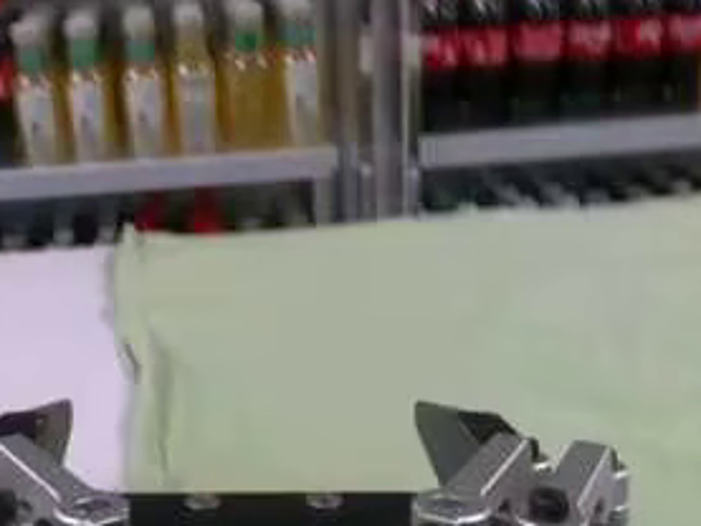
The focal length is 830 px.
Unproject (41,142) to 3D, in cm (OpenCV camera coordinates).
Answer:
(-31.1, -12.1, 79.6)

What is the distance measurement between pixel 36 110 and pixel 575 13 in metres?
0.552

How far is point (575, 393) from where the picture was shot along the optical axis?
0.398 metres

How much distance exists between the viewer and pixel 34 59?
0.765 meters

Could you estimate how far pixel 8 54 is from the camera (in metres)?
0.779

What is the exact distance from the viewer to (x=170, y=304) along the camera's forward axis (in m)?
0.459

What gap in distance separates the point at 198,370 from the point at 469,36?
0.565m

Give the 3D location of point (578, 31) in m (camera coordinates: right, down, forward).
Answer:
(0.225, -0.235, 0.878)

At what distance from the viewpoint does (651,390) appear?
40.2 cm

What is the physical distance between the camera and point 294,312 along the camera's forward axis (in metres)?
0.460

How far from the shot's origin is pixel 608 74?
925mm

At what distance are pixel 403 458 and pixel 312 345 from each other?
0.307ft

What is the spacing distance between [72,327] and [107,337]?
2.5cm

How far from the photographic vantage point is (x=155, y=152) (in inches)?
32.53

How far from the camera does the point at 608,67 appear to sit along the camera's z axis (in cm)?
92.1

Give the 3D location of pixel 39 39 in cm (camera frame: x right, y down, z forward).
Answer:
(-30.4, -21.9, 76.4)
